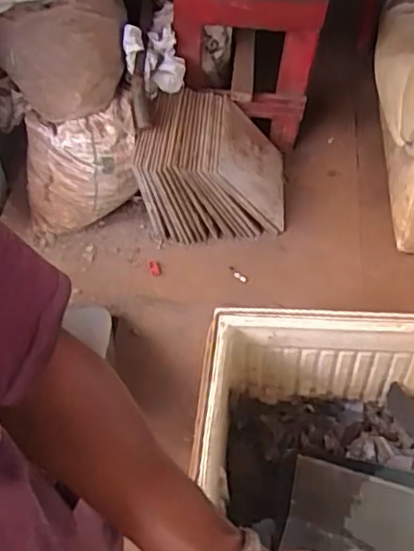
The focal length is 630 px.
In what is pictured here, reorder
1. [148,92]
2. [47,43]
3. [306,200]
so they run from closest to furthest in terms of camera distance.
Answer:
[47,43] → [148,92] → [306,200]

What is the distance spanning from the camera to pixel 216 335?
3.807ft

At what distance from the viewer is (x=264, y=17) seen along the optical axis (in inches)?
60.63

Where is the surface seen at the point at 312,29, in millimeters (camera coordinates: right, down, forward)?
(281, -656, 1640)

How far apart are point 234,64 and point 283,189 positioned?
390 mm

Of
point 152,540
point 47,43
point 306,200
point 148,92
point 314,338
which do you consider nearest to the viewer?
point 152,540

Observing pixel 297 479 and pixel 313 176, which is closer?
pixel 297 479

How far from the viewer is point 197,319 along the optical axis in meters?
1.574

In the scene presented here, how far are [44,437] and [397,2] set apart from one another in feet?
5.223

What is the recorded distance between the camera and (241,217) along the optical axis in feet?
5.659

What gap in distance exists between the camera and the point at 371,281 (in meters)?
1.685

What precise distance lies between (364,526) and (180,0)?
4.237ft

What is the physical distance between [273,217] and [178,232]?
0.272 m

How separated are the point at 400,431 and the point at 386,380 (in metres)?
0.103

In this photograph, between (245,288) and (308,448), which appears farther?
(245,288)

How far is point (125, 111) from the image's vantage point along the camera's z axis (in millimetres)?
1557

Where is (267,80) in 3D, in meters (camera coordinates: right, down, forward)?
(0.173, -0.560, 1.779)

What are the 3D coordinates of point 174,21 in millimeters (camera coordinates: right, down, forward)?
(-87, -686, 1678)

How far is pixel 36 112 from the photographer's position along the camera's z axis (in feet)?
5.194

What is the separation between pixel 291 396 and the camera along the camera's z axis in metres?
1.330

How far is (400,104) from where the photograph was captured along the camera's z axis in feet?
5.087

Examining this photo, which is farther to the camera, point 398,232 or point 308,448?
point 398,232

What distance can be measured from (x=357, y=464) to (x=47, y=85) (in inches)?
43.96
